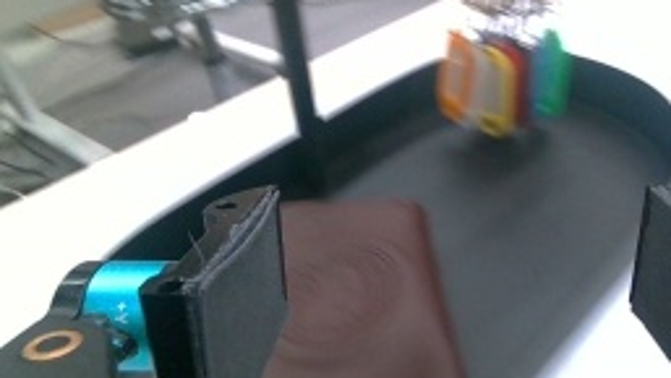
**Question:** How far away from the viewer does the brown wallet located at (358, 308) sit in centimeters? Answer in a sentence.
**Answer:** Relative to the camera, the brown wallet located at (358, 308) sits at a depth of 18.8 centimetres.

**Question:** depth check: the spot at pixel (627, 308) vs the spot at pixel (429, 170), which is farther
Answer in a sentence.
**Answer:** In terms of distance to the camera, between the spot at pixel (627, 308) and the spot at pixel (429, 170) the larger belongs to the spot at pixel (429, 170).

**Question:** Tell me the distance between the camera and the spot at pixel (416, 131). In centimeters, please. Answer in a sentence.
**Answer:** The spot at pixel (416, 131) appears at a camera distance of 31.7 centimetres.

